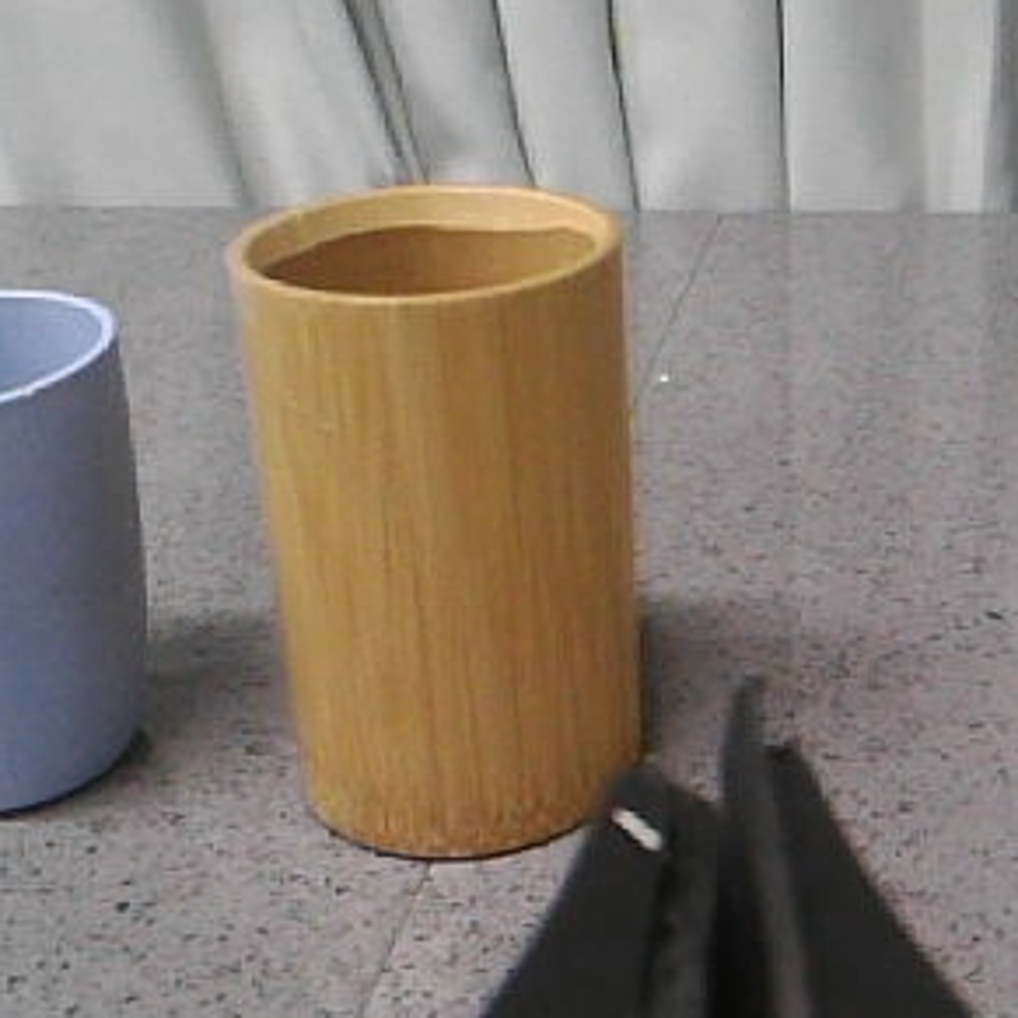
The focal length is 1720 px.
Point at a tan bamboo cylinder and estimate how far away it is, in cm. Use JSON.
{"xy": [428, 327], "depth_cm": 32.7}
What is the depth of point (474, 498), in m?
0.342
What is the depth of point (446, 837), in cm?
37.4
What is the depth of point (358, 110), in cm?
80.6
